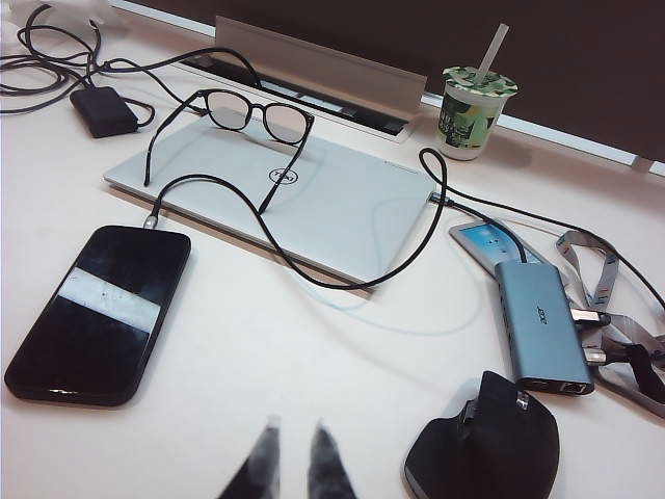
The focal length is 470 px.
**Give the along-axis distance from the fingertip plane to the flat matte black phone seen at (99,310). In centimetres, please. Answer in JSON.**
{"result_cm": 20.4}

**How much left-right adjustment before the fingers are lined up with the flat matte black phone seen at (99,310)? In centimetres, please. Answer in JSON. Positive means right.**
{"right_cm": -16.8}

